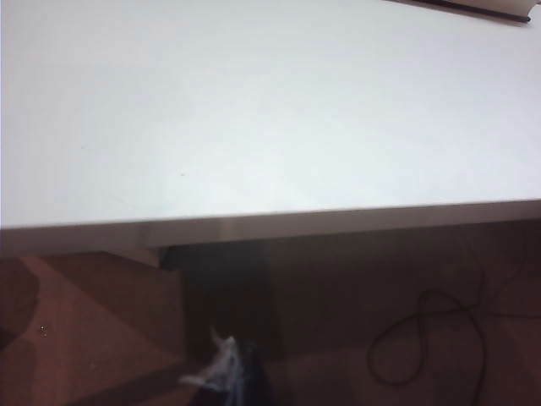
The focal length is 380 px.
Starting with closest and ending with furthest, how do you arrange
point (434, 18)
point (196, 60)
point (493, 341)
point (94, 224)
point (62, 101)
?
1. point (94, 224)
2. point (62, 101)
3. point (196, 60)
4. point (434, 18)
5. point (493, 341)

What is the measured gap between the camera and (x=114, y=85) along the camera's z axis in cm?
21.2

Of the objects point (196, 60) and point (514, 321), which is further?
point (514, 321)

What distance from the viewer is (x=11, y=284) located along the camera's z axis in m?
0.824

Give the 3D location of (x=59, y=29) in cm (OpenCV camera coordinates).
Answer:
(-12.9, -10.3, 22.8)

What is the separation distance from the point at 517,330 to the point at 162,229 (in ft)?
3.940

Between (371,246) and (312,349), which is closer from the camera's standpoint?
(312,349)

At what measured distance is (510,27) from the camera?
385 millimetres

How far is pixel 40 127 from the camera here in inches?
7.29

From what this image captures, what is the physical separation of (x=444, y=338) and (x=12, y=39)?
1.076m

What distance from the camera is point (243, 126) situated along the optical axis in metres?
0.217

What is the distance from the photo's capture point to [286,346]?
0.891 meters

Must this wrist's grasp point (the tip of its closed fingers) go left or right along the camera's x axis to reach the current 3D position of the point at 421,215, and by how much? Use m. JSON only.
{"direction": "right", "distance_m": 0.091}

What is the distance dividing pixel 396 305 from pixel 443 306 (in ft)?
0.474

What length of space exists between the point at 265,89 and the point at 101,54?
0.097m

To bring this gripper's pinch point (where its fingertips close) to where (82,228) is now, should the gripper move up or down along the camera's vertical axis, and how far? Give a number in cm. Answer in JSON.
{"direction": "up", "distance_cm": 2.7}

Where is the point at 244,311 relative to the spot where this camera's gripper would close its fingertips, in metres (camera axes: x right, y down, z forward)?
(-0.069, 0.217, 0.816)

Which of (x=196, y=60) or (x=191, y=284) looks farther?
(x=191, y=284)

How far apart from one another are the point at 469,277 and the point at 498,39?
93.3 cm

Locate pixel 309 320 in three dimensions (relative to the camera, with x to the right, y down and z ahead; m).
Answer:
(0.078, 0.286, 0.938)

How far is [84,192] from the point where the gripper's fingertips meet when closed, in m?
0.116

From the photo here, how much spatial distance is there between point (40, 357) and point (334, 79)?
2.674 feet

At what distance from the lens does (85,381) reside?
2.494 ft

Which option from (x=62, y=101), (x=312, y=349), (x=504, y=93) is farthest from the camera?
(x=312, y=349)

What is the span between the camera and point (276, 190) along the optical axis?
0.645 feet

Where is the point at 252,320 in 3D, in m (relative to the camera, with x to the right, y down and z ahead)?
(-0.060, 0.273, 0.905)

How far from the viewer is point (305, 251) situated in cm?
104.2
